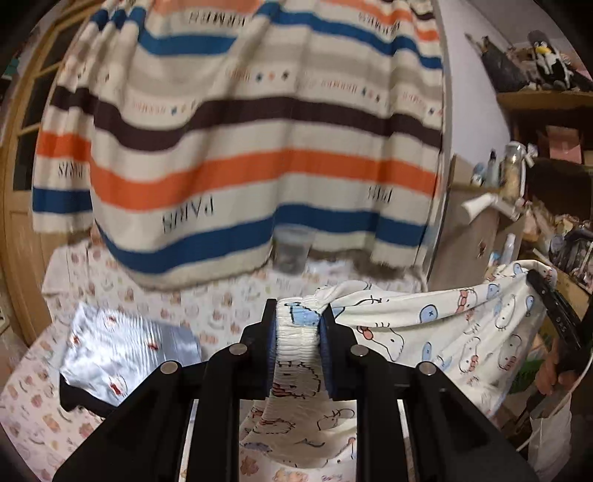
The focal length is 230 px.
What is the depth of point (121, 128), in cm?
32.3
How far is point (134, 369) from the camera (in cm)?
20.8
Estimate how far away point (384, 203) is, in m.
0.514
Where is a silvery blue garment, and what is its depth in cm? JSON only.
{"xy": [114, 349], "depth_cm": 21.3}
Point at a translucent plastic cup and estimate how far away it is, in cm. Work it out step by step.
Pixel: (293, 240)
Opposite edges: (274, 244), (307, 253)
Size in the image = √((307 - 274)² + (253 - 244)²) = 34 px
Physical size ≈ 8.4 cm
Depth = focal length · physical size / size in the image = 230 · 8.4 / 34 = 56.8 cm
